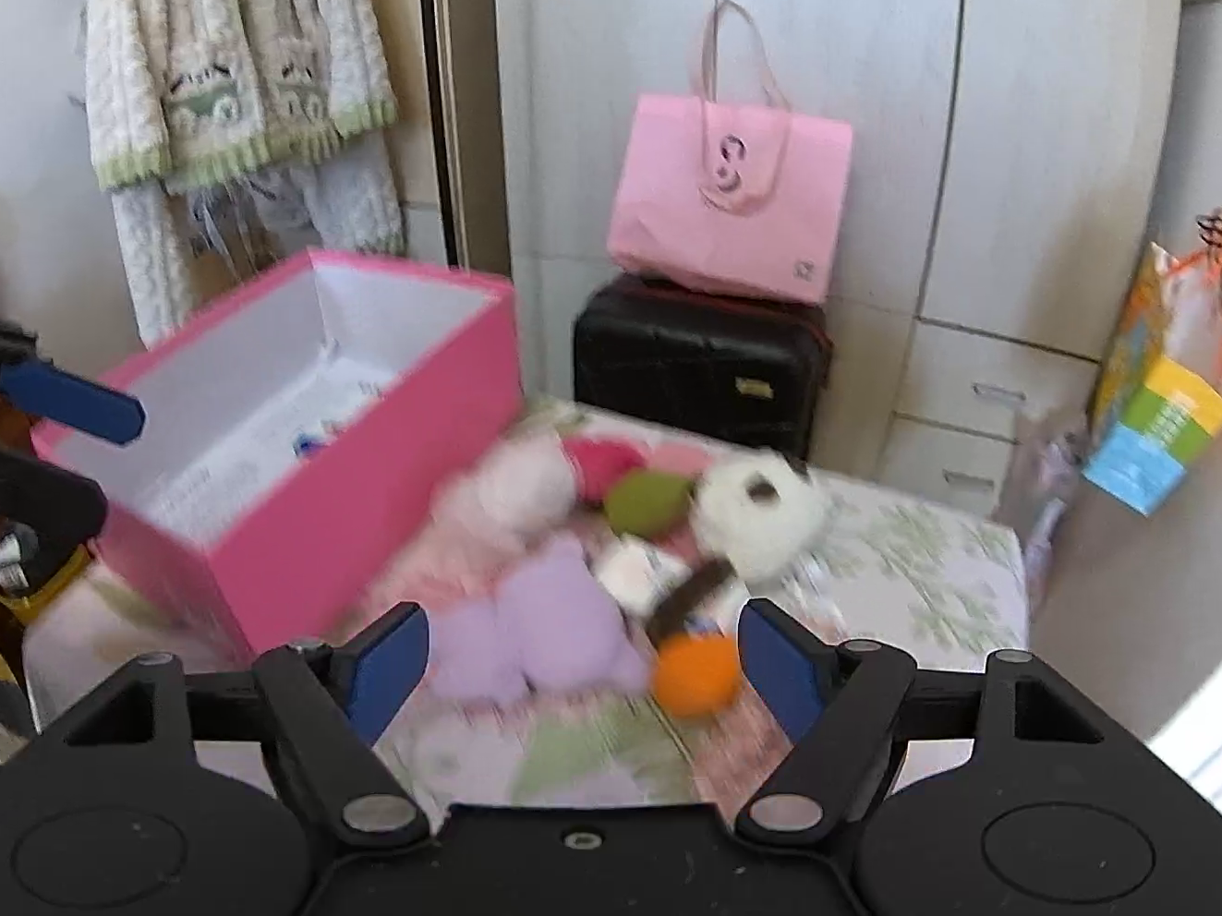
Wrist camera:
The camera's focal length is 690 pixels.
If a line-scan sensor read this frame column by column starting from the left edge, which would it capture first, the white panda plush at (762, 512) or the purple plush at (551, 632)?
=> the purple plush
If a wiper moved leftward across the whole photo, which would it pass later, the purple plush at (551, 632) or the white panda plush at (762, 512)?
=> the purple plush
